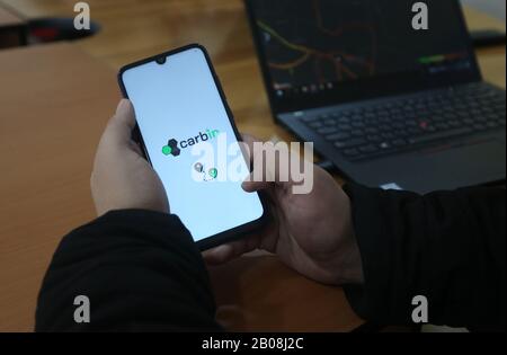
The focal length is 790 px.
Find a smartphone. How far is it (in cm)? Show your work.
Location: (188, 134)
Endpoints: (157, 55), (229, 240)
Apparent size = √((229 - 157)² + (240 - 55)²) = 199 px
True size ≈ 15.4 cm
Depth = focal length × true size / apparent size = 790 × 15.4 / 199 = 61.1 cm
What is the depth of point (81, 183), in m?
0.70
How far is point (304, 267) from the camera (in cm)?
61.2
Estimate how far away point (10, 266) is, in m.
0.60
